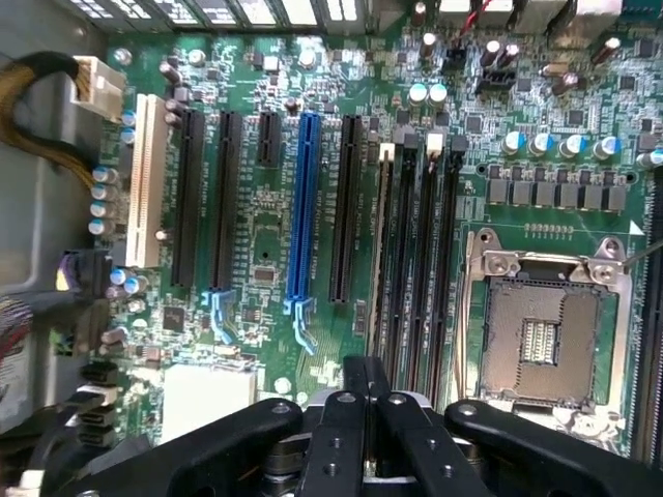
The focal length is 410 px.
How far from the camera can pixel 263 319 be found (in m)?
0.209

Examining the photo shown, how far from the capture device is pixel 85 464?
0.207 meters

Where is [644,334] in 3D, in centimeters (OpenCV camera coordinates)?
(14.3, 3.7, 18.3)

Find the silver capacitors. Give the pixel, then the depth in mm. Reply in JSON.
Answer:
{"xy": [572, 145], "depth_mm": 181}

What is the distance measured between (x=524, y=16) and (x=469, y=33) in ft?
0.082

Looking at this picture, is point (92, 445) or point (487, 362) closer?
point (487, 362)

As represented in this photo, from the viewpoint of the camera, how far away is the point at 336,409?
0.345 feet

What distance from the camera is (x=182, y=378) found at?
205 millimetres

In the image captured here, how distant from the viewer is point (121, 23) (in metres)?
0.207

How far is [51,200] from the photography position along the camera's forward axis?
199 mm

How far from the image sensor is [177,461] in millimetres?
80

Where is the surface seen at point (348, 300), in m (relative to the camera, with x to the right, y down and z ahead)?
(0.009, 0.023, 0.200)

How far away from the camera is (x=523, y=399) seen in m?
0.190

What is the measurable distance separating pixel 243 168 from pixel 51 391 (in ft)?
0.512

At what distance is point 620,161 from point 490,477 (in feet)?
0.529

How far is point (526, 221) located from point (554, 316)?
0.046 meters

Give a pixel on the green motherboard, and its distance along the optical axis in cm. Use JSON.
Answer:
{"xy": [259, 228], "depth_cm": 20.9}

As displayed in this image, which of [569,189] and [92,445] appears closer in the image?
[569,189]
